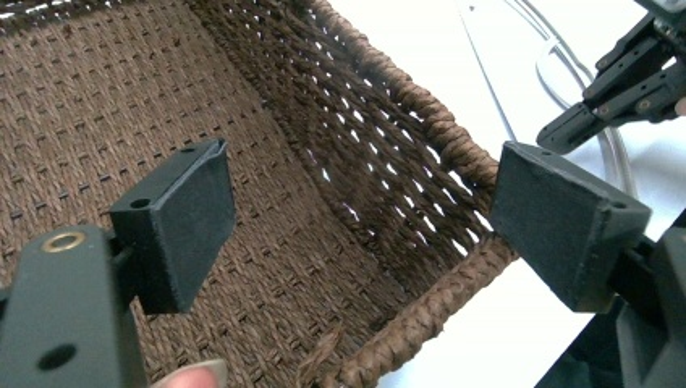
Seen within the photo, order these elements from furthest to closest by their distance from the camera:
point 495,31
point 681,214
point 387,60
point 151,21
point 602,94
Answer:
point 495,31 > point 151,21 > point 681,214 > point 602,94 > point 387,60

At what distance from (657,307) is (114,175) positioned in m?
0.262

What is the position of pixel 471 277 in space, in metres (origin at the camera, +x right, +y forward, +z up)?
(0.035, 0.093, -0.022)

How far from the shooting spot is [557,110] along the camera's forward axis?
1.023 ft

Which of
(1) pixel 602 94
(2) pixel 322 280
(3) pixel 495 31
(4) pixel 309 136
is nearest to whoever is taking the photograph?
(2) pixel 322 280

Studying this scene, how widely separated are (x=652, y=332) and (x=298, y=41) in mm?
177

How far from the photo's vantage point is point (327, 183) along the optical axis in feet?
0.762

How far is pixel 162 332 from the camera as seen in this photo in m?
0.180

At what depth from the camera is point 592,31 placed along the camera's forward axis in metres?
0.397

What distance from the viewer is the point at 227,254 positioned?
0.676 ft

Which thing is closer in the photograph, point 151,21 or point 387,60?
point 387,60

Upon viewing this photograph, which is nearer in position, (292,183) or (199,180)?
(199,180)

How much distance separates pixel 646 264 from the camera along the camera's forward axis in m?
0.065

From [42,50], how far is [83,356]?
0.331 meters

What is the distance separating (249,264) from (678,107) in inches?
10.69

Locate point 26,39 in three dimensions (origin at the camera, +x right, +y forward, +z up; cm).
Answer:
(-25.0, 27.7, 12.2)

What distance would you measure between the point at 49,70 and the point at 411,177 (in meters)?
0.289

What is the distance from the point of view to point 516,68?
0.338 m

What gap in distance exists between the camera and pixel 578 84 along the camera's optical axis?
33.6 centimetres

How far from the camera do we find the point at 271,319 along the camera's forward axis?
7.46 inches

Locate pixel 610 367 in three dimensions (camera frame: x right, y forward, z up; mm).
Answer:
(217, 279, -140)

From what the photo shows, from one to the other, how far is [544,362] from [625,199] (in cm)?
17.1

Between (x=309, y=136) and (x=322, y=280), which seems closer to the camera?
(x=322, y=280)
